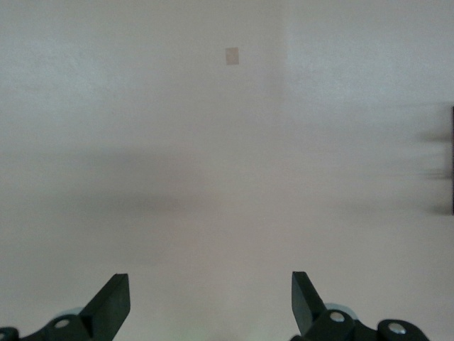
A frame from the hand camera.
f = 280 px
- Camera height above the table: 54.0 cm
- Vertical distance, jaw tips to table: 39.3 cm
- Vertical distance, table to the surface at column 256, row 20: 0.0 cm
